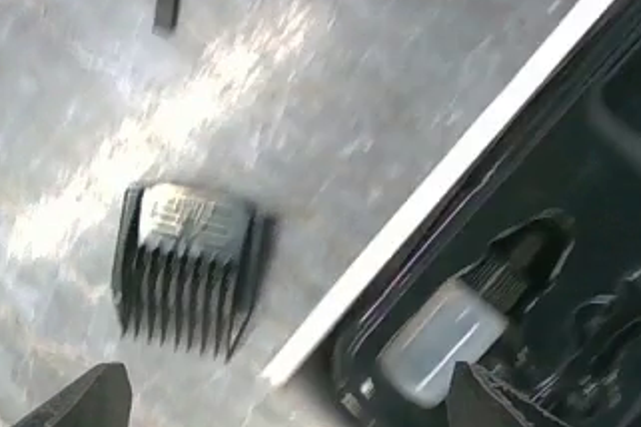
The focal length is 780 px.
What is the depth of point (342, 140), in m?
0.253
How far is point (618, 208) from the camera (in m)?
0.194
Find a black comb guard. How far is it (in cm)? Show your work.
Location: (190, 244)
Endpoints: (170, 340), (203, 190)
Apparent size = √((203 − 170)² + (340 − 190)²) = 154 px
Actual size ≈ 5.2 cm
Depth = focal length × actual size ÷ apparent size = 780 × 5.2 ÷ 154 = 26.3 cm
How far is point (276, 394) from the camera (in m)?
0.270
